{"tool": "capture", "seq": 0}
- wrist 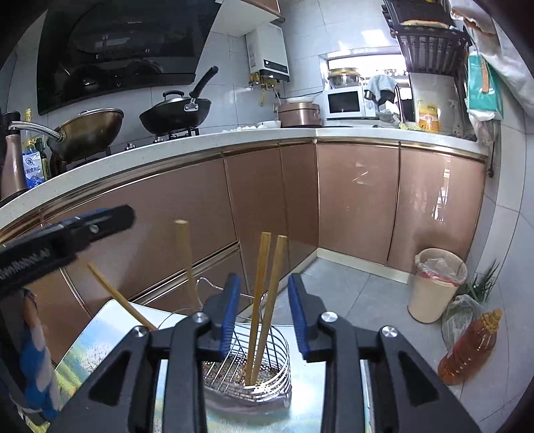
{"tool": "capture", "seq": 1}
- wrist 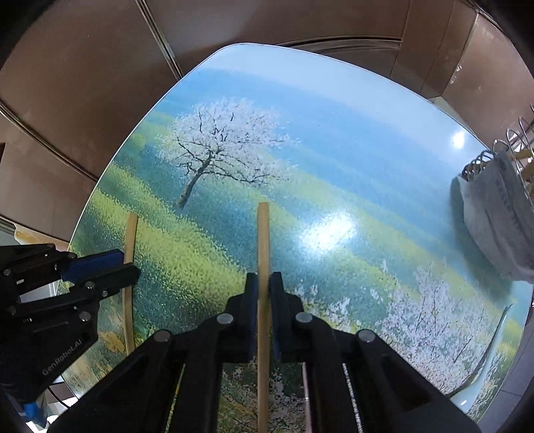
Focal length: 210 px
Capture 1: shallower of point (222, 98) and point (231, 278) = point (231, 278)
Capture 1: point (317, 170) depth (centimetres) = 14.3
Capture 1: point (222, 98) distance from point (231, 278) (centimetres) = 17.0
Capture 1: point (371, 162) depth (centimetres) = 14.0
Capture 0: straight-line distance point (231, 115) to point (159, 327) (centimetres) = 127.4
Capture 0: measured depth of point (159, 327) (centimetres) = 33.8
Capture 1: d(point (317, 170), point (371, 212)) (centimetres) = 5.0
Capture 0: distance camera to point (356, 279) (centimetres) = 103.4
